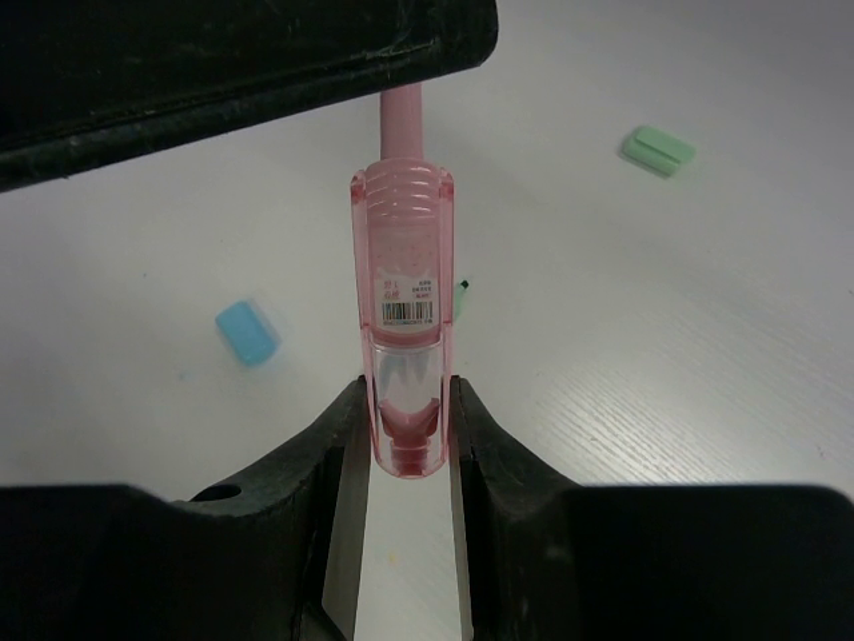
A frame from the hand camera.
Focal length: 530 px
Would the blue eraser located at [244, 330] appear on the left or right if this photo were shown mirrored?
right
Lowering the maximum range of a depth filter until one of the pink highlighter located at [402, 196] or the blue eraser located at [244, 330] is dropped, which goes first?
the blue eraser
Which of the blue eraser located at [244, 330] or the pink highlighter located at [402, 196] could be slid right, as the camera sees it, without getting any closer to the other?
the pink highlighter
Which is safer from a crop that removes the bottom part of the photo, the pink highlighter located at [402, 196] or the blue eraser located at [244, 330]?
the pink highlighter
